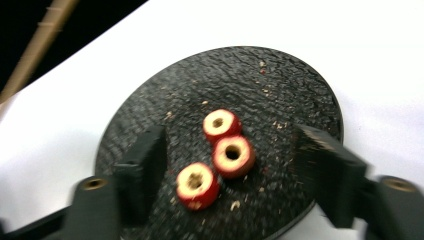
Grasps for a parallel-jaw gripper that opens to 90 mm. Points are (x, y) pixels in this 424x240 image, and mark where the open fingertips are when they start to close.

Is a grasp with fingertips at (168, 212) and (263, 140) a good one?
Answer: Yes

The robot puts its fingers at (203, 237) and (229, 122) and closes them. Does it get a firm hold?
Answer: No

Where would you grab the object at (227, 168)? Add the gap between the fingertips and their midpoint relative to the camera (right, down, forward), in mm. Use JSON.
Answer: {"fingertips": [[166, 215], [265, 138]], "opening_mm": 90, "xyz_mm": [5, 40, 156]}

